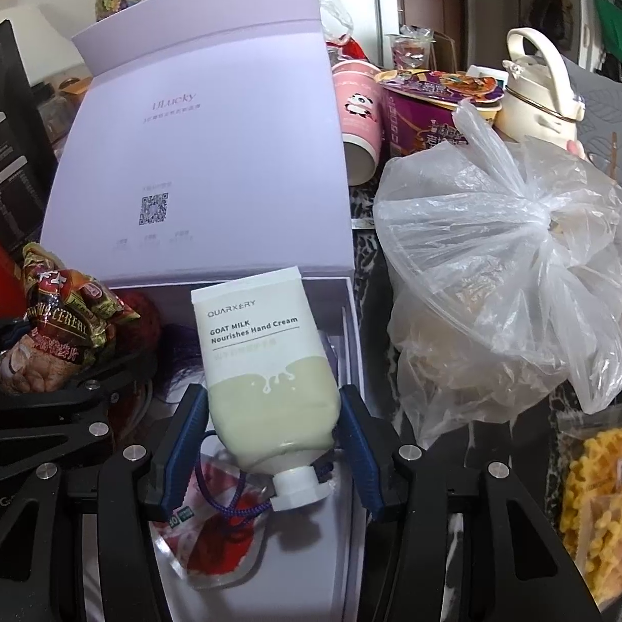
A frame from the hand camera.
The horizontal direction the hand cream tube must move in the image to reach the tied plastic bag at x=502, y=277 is right.
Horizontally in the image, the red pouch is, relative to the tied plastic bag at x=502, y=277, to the left.
